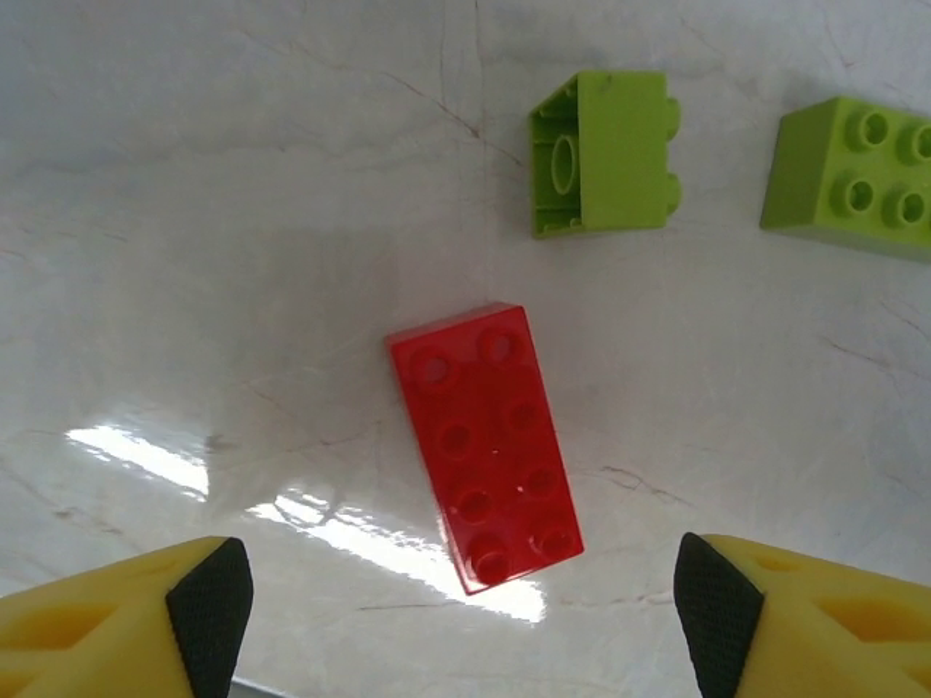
The red lego width? No need to be exact.

~3 cm.

I need the length of the red lego. No need to be exact.

~6 cm.

Tell me how far into the scene the green brick located at (602, 131) sits, measured from the camera. No need to be exact.

~11 cm.

Find the depth of the red lego. No need to be exact.

~13 cm.

